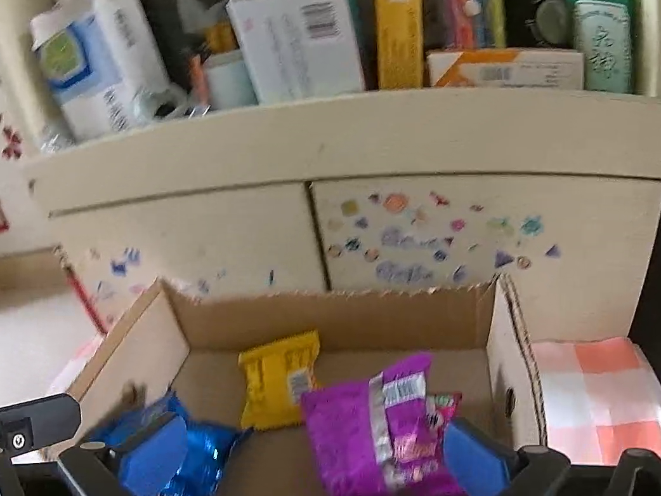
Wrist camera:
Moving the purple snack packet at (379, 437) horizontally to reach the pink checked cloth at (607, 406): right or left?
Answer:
Right.
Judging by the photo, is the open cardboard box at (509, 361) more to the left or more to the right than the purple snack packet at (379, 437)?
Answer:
Right.
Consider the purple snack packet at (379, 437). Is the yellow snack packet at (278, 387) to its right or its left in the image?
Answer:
Left.
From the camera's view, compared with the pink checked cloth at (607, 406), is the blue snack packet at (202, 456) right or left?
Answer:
Left.
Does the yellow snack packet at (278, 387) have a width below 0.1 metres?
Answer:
Yes.
